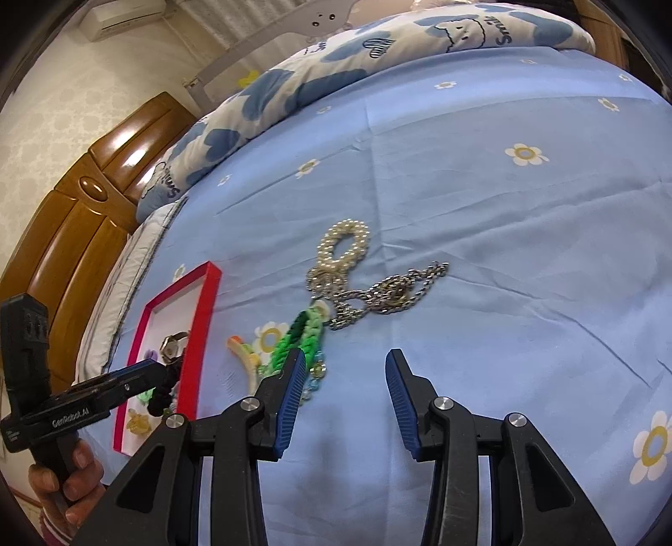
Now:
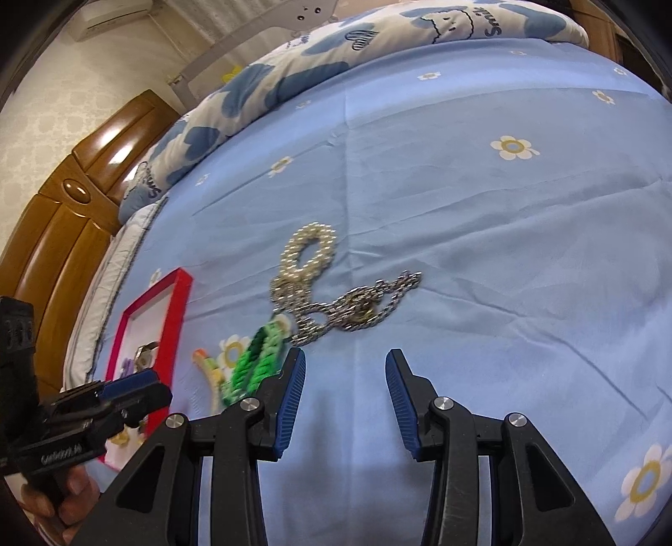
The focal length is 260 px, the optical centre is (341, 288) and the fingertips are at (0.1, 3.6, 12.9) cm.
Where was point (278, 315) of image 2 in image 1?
[317, 301]
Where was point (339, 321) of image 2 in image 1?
[376, 305]
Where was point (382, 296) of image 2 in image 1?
[414, 283]
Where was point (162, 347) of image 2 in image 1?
[192, 336]
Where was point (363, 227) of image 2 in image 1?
[394, 223]
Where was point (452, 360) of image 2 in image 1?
[478, 336]
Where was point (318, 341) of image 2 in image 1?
[357, 324]
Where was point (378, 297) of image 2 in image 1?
[411, 284]
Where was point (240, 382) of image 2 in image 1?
[280, 363]
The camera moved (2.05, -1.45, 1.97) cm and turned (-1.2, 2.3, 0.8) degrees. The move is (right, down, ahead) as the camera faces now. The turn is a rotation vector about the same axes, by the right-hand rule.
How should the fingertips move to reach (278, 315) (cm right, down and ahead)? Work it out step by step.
Match in image 1: (317, 301)
Lens distortion: small
Corrected for the turn = (317, 301) rotated by (1.2, -2.3, -0.8) degrees = (307, 296)
Shift in x = 307 - 278 = 29 px
Pixels from centre = 307 - 341 = -34 px
Depth = (focal length · move right - pixels from centre · move ahead) / shift = (260 · 2.05 - (-34) · 1.97) / 29 = (533 - (-66.98)) / 29 = 599.98 / 29 = 20.7 cm
Right of the camera ≈ -5.2 cm
Down from the camera ≈ 2.2 cm
From the fingertips = (right, down, depth) - fingertips = (-5.2, 2.2, 20.7) - (0.1, 3.6, 12.9) = (-5.3, -1.4, 7.8) cm
Would closing now pinch that exact spot? no
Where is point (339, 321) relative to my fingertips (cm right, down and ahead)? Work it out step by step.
Match in image 1: (376, 305)
Lens distortion: small
Corrected for the turn = (376, 305) rotated by (1.2, -2.3, -0.8) degrees = (366, 299)
Shift in x = 366 - 339 = 27 px
Pixels from centre = 366 - 341 = 25 px
Depth = (focal length · move right - pixels from centre · move ahead) / shift = (260 · 2.05 - 25 · 1.97) / 27 = (533 - 49.25) / 27 = 483.75 / 27 = 17.9 cm
Right of the camera = (x - centre x) · depth / focal length = (339 - 341) · 17.9 / 260 = -0.1 cm
Down from the camera = (y - centre y) · depth / focal length = (321 - 288) · 17.9 / 260 = 2.3 cm
From the fingertips = (right, down, depth) - fingertips = (-0.1, 2.3, 17.9) - (0.1, 3.6, 12.9) = (-0.2, -1.3, 5.0) cm
Would closing now pinch that exact spot? no
